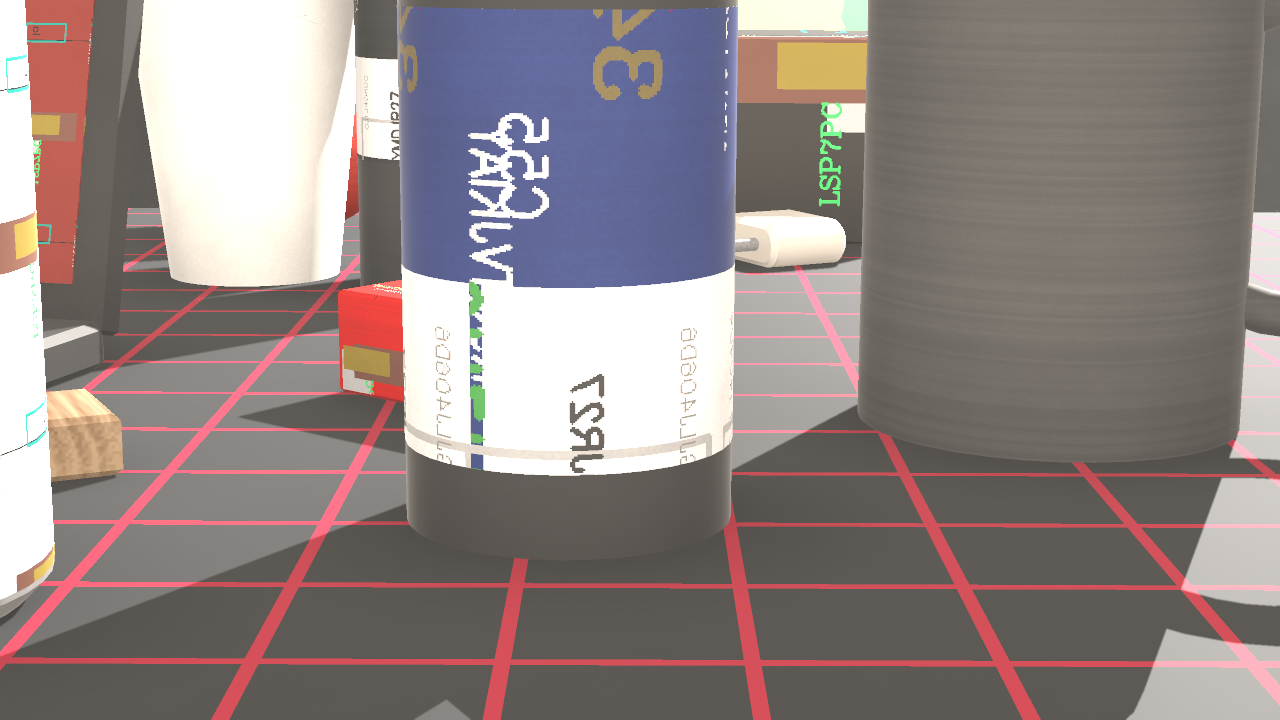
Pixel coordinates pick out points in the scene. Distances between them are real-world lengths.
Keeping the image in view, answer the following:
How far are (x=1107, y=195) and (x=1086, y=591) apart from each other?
0.340ft

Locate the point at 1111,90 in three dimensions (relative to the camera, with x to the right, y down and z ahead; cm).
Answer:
(9.3, -5.3, 40.1)

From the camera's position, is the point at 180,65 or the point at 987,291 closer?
the point at 987,291

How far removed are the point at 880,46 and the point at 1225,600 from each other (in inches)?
6.03

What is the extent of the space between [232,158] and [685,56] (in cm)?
30.7

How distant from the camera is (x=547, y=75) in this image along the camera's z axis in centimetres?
33.2

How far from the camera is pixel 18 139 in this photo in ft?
1.010

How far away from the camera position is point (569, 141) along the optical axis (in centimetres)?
33.4

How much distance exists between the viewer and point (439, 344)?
0.350 meters

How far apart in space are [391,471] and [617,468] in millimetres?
76

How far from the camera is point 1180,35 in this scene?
1.319 ft

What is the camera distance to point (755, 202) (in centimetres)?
72.4

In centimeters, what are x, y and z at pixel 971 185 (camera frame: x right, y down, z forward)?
(6.7, -3.5, 41.3)

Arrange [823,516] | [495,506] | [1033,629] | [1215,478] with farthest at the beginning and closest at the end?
[1215,478], [823,516], [495,506], [1033,629]

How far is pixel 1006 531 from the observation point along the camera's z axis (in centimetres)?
36.7

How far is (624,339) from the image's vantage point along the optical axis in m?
0.342

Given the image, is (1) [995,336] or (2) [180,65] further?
(2) [180,65]
